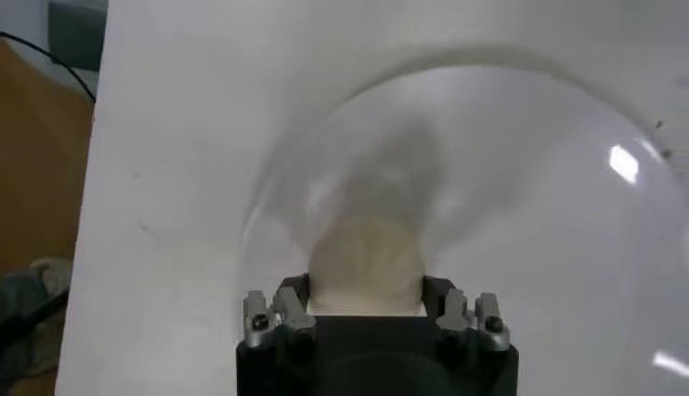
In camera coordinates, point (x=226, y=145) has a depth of 25.2 cm.
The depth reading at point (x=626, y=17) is 24.4 cm.
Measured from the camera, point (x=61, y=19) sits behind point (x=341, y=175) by 46.4 cm.
